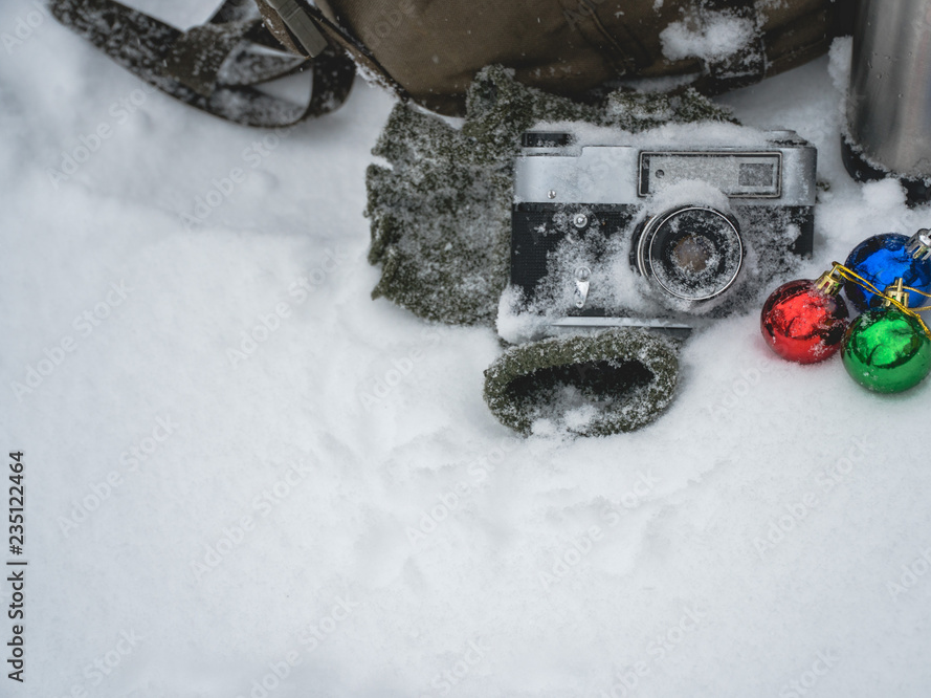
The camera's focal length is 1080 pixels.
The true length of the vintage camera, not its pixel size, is 5.8 inches.
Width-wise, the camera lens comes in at 1.9 inches.
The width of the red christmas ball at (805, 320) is 1.6 inches.
